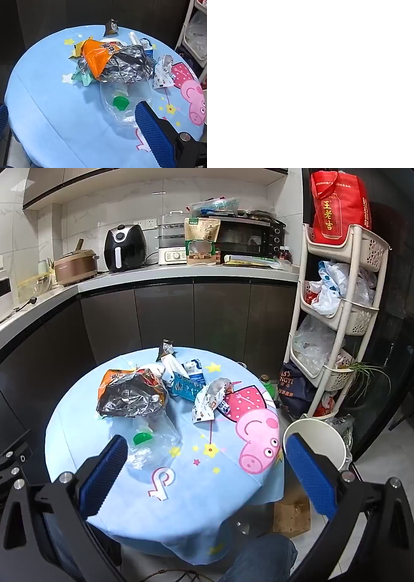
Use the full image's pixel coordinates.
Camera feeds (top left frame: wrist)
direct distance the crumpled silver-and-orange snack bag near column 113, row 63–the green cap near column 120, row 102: 114 millimetres
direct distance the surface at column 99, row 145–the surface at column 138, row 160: 84 millimetres
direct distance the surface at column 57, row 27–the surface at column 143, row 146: 937 millimetres
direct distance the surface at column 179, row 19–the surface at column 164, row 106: 1046 millimetres
